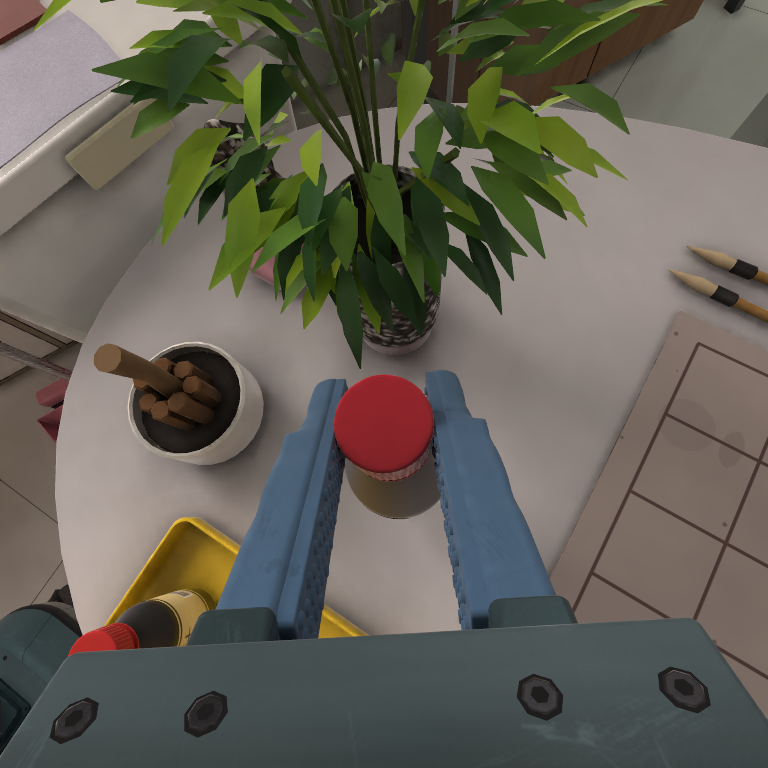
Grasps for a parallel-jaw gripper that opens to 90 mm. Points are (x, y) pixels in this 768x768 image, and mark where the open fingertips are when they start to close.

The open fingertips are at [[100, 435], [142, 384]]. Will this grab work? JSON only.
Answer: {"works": false, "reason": "finger_hits_object"}

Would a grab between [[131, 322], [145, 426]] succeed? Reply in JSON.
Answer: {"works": true}

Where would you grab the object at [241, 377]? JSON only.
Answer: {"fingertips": [[121, 400], [156, 346]]}

